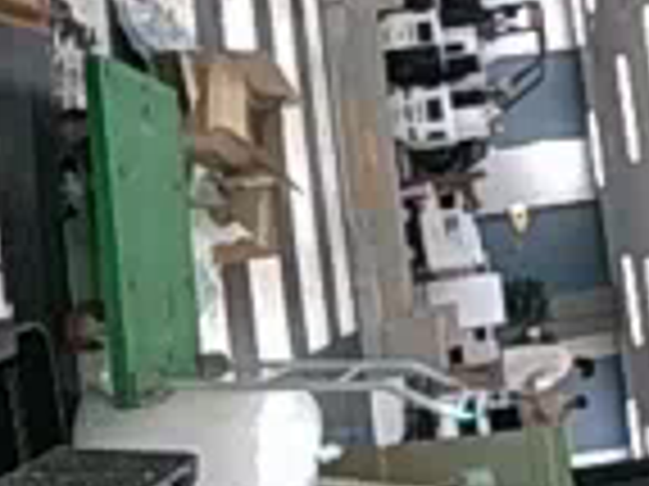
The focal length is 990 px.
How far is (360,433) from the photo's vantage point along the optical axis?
6.25 metres

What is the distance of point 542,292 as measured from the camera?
9.03m

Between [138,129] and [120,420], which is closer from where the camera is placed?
[120,420]

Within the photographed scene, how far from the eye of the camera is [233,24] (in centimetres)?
458.9

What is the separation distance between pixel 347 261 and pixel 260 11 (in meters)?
2.17

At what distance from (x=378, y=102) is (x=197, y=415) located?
5424 millimetres

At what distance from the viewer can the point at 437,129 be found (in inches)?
345.84

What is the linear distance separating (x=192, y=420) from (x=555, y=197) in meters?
7.10

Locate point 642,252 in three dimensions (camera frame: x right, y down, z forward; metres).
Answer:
(2.779, 0.096, 8.368)

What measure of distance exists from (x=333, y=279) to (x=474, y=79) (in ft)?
11.00

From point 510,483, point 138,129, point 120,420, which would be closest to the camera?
point 120,420

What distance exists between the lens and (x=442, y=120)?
346.15 inches

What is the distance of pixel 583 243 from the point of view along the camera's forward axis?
354.25 inches

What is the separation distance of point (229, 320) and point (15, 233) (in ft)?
5.06

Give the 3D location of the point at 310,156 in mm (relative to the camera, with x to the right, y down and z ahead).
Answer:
(-56, -512, 5954)

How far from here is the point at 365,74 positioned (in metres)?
7.51

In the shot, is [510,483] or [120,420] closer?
[120,420]

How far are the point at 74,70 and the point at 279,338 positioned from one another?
2068 millimetres

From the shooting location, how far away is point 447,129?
8.77 metres

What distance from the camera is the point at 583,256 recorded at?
898.8cm

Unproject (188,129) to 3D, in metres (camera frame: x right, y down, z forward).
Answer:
(-0.437, -0.389, 3.500)

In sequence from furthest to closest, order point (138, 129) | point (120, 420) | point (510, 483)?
point (510, 483)
point (138, 129)
point (120, 420)

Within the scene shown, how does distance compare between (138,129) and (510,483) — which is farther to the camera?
(510,483)
